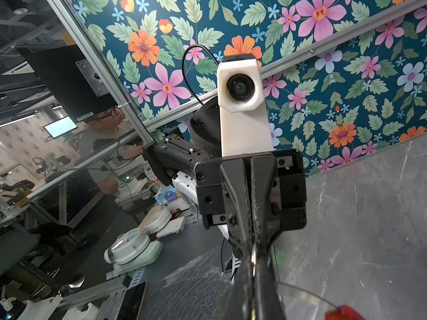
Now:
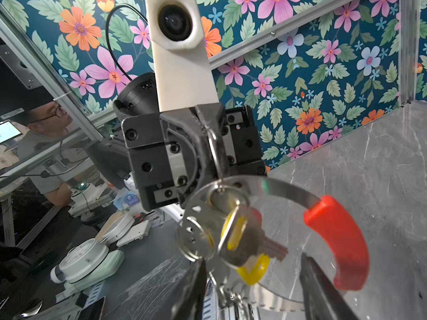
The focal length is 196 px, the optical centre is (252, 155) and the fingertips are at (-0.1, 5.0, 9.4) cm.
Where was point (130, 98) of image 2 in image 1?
[202, 118]
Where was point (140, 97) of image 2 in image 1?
[210, 118]
